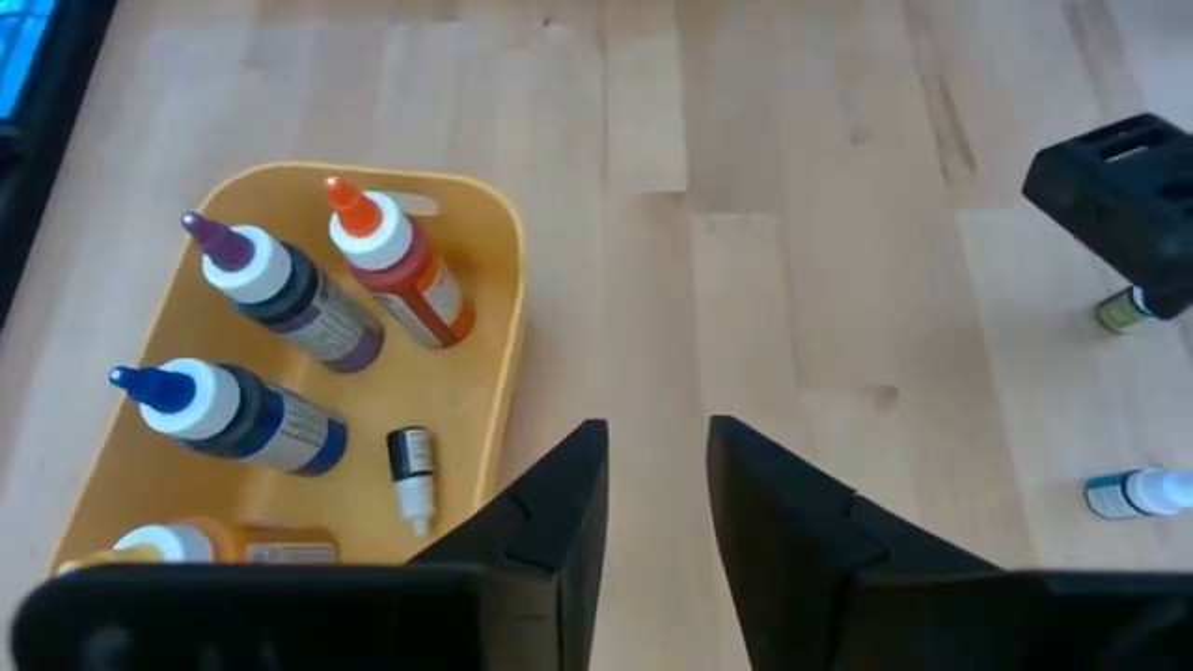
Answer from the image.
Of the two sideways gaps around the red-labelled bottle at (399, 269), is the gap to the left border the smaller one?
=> yes
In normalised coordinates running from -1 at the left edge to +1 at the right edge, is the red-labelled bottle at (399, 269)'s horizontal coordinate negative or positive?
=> negative
